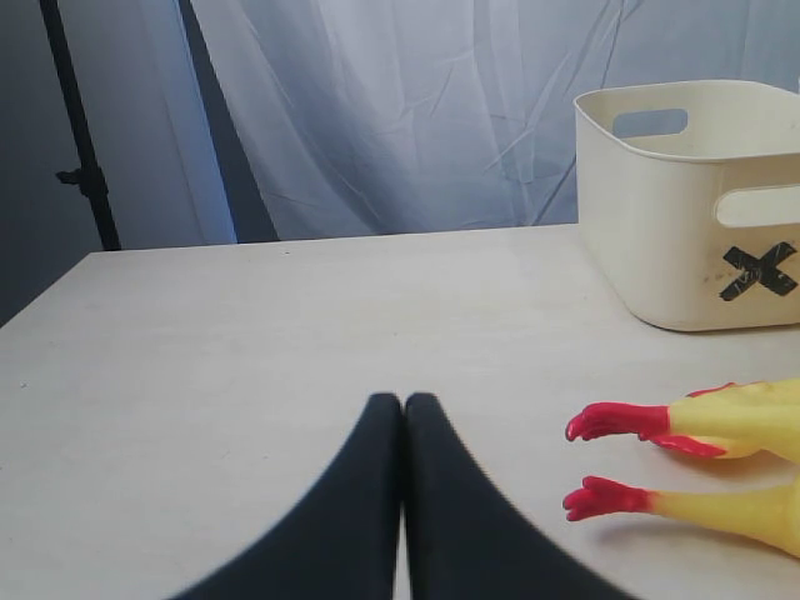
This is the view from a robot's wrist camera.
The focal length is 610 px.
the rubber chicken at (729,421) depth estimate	358 mm.
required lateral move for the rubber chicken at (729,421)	Right.
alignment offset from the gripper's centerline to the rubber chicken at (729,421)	Right by 188 mm, down by 135 mm.
